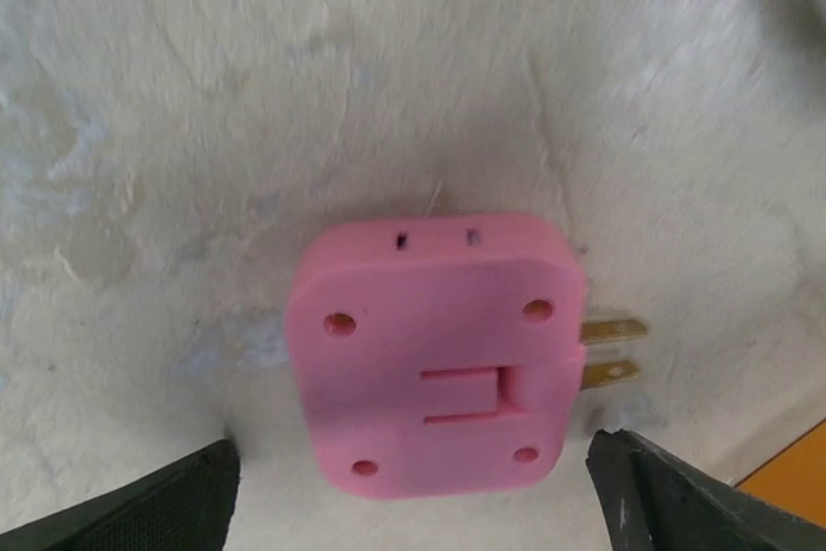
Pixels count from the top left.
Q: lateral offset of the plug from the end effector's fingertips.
right: 4mm
